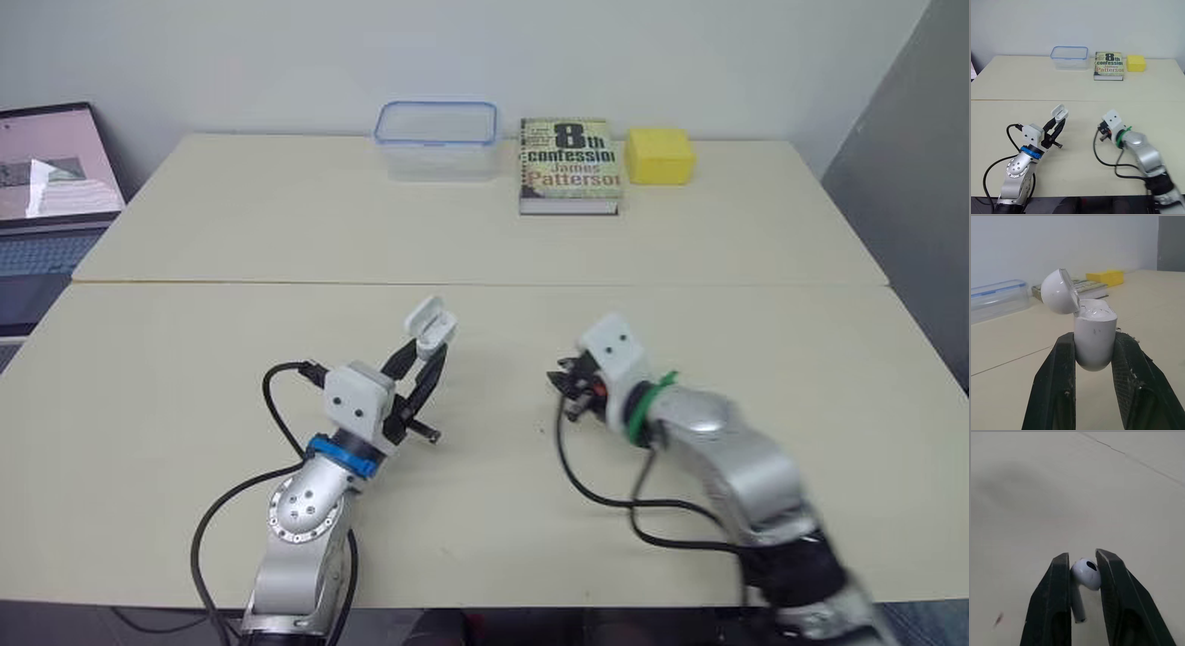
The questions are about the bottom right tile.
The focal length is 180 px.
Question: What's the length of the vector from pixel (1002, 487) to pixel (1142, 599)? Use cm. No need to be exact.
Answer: About 17cm.

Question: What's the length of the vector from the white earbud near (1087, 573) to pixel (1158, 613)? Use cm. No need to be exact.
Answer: About 3cm.

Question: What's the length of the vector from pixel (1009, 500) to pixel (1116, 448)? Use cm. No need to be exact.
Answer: About 15cm.

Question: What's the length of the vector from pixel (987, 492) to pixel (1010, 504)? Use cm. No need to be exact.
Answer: About 3cm.

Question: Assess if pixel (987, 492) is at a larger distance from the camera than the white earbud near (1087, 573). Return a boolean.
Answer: True

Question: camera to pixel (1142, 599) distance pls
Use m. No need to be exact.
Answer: About 0.06m.

